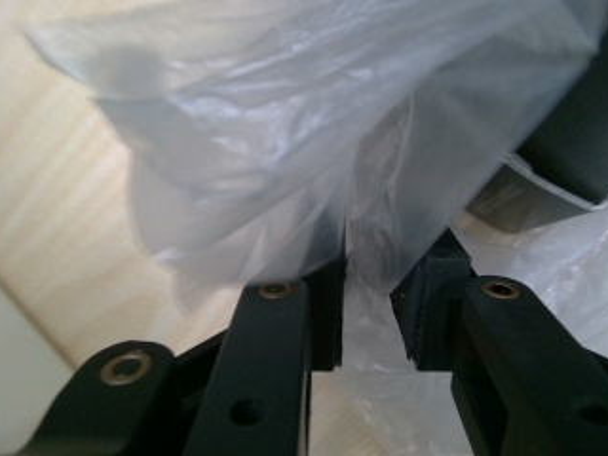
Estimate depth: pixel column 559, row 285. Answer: 109 millimeters.
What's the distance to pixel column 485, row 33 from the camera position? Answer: 79 millimeters.
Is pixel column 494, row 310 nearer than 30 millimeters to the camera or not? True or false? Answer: False.
